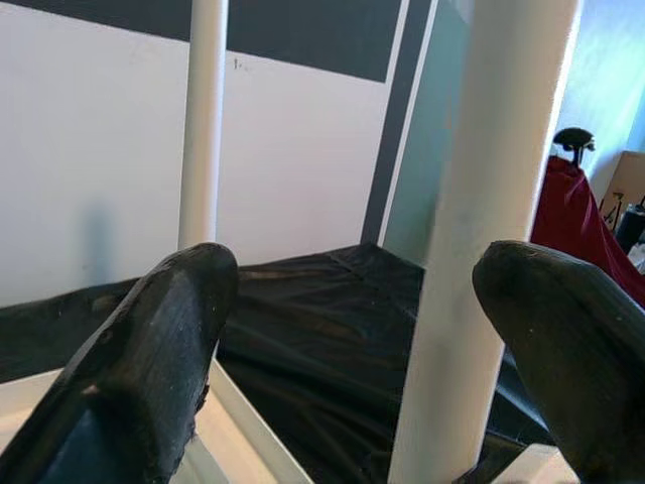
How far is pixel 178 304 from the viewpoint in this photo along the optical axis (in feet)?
0.228

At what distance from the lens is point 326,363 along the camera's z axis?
20.83 inches

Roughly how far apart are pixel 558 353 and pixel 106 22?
0.651 metres

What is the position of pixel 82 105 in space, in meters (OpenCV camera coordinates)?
(-0.338, -0.186, 0.551)

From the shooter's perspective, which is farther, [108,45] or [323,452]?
[108,45]

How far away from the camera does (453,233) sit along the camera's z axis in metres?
0.119

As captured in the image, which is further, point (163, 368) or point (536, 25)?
point (536, 25)

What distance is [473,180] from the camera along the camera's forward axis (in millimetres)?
117

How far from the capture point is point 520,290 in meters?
0.083

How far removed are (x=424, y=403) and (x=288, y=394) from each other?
38.4 centimetres

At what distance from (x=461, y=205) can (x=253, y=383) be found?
0.438 m

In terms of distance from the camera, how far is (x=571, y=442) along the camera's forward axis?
0.071 metres

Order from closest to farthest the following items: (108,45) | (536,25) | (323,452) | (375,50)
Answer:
(536,25) < (323,452) < (108,45) < (375,50)

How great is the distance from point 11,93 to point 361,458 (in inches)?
23.55

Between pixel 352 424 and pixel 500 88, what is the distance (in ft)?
1.418

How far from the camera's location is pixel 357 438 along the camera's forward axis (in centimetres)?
44.0

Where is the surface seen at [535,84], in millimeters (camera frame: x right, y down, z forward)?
(59, -44, 113)

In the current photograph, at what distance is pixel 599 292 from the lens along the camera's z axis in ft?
0.219

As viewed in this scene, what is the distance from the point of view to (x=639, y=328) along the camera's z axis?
61 millimetres

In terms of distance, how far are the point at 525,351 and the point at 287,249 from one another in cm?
80.3

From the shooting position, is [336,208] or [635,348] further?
[336,208]

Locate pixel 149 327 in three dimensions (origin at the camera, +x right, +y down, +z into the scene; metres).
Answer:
(-0.028, 0.014, 0.063)

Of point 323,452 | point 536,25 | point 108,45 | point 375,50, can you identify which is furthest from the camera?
point 375,50
